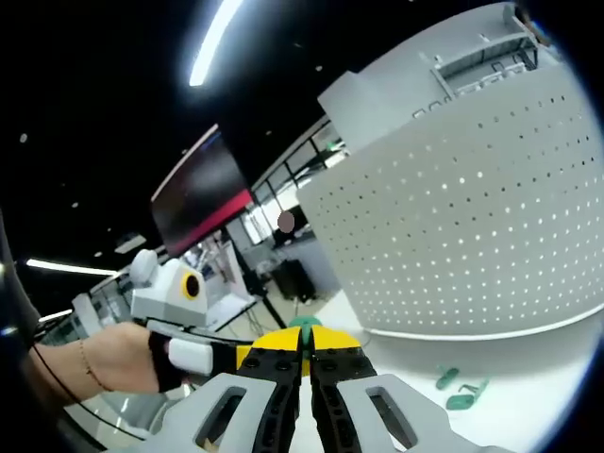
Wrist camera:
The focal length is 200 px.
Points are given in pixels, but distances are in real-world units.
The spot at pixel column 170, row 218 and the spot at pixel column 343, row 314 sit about 824 millimetres from each other.
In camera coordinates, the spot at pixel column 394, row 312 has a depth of 348 millimetres.
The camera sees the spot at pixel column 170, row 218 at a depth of 766 millimetres.
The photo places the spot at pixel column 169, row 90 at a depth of 1292 millimetres.
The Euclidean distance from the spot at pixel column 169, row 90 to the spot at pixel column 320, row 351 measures 2417 millimetres.
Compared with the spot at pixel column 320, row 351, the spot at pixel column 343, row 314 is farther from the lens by 488 millimetres.
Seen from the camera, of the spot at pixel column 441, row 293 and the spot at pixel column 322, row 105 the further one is the spot at pixel column 322, row 105.
